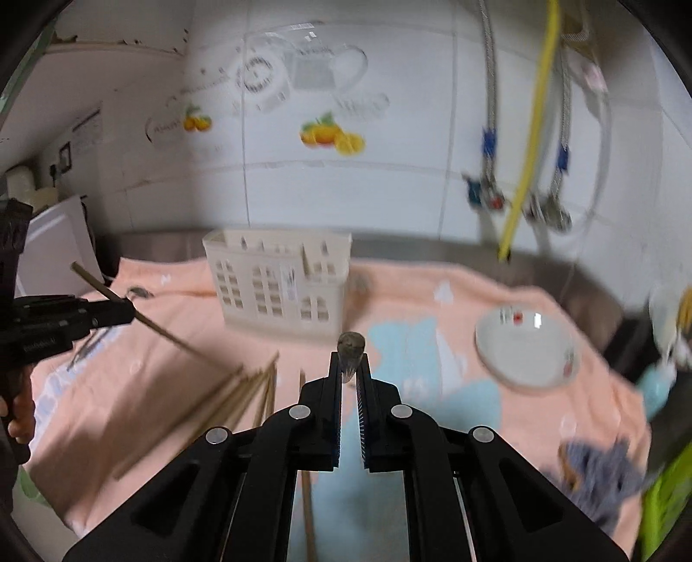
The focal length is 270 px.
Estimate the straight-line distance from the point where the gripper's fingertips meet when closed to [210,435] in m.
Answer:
0.077

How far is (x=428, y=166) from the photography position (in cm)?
36.2

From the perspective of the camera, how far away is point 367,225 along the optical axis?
42.6cm

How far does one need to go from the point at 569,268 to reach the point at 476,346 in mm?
277

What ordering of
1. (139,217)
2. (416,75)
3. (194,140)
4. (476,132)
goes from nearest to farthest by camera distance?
(416,75) < (476,132) < (194,140) < (139,217)

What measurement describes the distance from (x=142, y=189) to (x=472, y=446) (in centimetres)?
64.3

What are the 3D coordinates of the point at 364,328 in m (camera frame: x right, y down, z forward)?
(0.030, 0.053, 0.403)

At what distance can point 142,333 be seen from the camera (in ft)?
1.159

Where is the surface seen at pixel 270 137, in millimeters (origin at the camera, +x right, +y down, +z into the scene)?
(-119, -249, 359)

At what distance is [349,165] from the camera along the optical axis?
1.234 feet

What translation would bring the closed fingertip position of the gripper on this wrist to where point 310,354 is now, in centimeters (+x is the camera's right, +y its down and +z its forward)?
(-4.8, 4.5, 22.5)

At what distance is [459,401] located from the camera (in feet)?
0.941

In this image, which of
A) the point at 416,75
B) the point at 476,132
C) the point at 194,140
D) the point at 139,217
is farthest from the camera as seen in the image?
the point at 139,217

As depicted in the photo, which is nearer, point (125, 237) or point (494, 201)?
point (494, 201)

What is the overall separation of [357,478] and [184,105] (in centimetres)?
60.5

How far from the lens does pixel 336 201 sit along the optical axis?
16.14 inches

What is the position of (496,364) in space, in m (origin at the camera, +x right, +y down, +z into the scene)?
(0.208, 0.096, 0.315)

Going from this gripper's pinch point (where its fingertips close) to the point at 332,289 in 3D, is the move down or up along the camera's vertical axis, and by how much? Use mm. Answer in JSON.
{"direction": "up", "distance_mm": 42}

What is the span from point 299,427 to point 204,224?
0.490 metres

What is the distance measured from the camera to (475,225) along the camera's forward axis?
40.2 centimetres

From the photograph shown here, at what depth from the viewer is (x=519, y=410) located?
0.852ft

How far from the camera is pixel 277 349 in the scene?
35.8cm

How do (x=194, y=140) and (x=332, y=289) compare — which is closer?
(x=332, y=289)

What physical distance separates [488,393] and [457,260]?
22.2 cm

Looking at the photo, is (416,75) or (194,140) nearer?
(416,75)

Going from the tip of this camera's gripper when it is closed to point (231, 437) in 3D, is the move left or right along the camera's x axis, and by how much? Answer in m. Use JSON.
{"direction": "left", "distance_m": 0.034}

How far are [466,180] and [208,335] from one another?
470 mm
